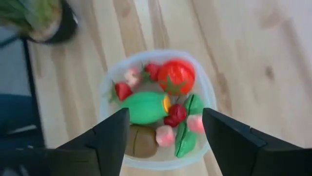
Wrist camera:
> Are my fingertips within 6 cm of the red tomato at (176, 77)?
No
